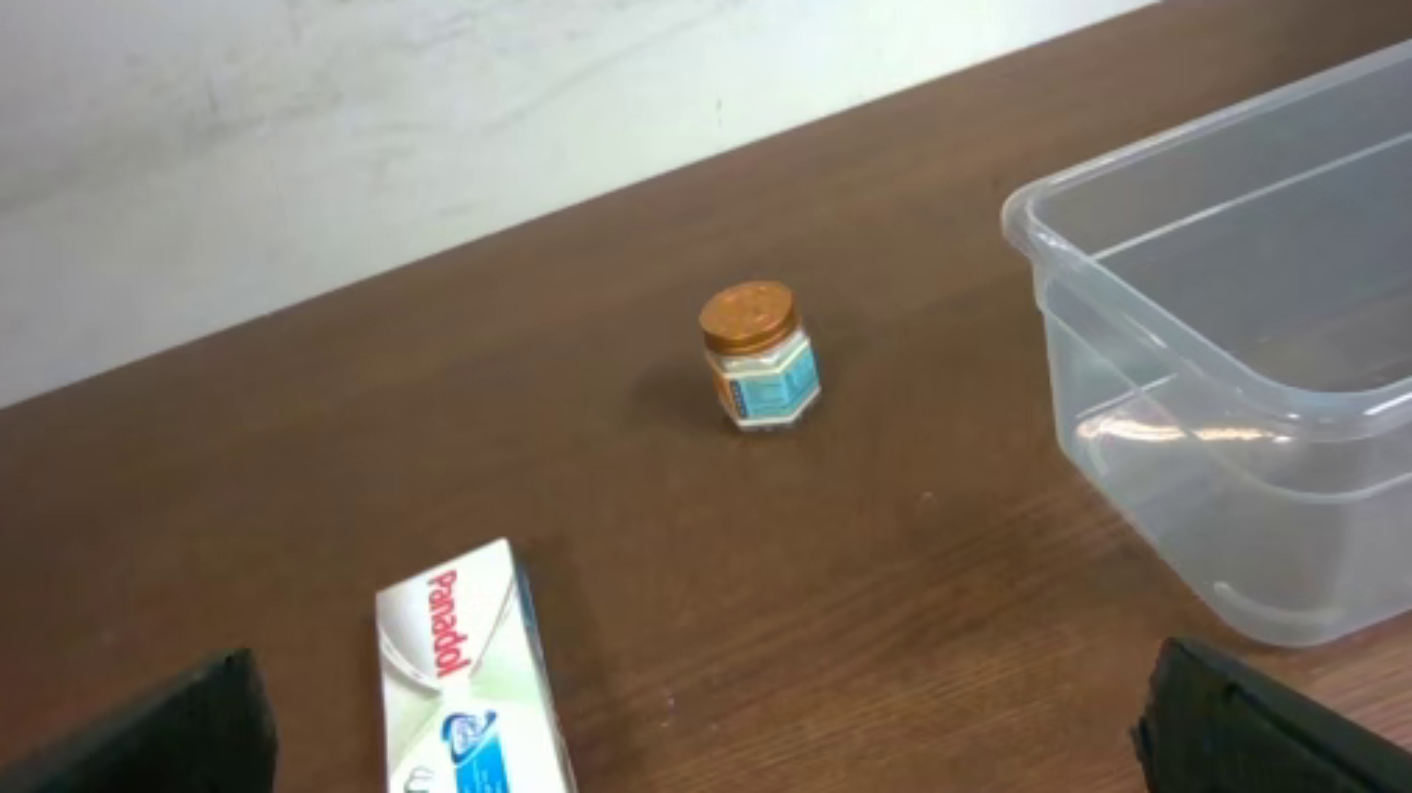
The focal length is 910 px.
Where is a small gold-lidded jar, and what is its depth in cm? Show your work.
Location: (758, 346)
Endpoints: (738, 288), (784, 428)
Apparent size = √((784 − 738)² + (428 − 288)²) = 147 px
True size ≈ 6.1 cm
Depth = focal length × true size / apparent size = 910 × 6.1 / 147 = 37.8 cm
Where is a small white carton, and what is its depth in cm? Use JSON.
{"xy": [480, 788], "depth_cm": 24.8}
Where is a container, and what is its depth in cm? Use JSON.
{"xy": [1321, 262], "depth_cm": 32.9}
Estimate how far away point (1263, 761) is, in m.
0.075
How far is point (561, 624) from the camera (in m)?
0.325
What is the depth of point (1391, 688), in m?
0.236
